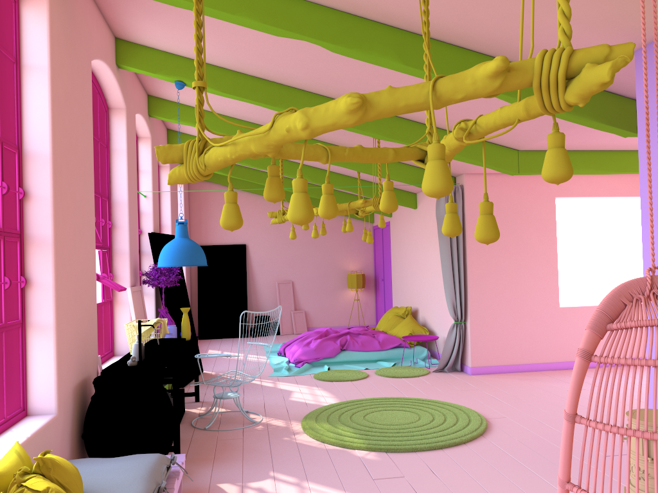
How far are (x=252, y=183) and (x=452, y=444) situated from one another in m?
9.70

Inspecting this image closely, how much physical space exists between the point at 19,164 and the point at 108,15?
2.30 m

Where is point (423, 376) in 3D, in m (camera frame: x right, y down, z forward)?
(1.37, 1.79, 8.25)

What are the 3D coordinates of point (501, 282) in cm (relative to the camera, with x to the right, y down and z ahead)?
(253, 44, 836)

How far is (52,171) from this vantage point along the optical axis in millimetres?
3927

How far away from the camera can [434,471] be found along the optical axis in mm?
4536

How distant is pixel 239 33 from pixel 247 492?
3.87 metres

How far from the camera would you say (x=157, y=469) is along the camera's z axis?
3.42 meters

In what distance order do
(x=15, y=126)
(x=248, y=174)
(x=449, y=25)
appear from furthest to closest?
(x=248, y=174), (x=449, y=25), (x=15, y=126)

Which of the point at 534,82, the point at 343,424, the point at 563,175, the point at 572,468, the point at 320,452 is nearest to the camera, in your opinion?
the point at 534,82

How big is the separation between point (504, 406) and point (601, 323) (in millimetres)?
4944

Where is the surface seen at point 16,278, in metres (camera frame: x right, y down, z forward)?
(-2.08, 0.17, 3.78)

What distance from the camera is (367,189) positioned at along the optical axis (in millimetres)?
10481

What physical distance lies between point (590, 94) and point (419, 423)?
4.52m

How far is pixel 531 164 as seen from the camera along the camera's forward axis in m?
6.65

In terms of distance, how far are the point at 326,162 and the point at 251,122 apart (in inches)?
224

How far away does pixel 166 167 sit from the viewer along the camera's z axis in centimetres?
1028

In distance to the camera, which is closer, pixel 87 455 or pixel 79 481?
pixel 79 481

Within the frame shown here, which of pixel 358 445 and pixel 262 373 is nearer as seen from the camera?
pixel 358 445

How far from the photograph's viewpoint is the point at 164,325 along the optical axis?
235 inches

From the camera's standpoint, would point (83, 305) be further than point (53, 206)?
Yes

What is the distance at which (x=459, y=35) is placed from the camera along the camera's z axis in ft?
13.9

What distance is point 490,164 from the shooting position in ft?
21.6
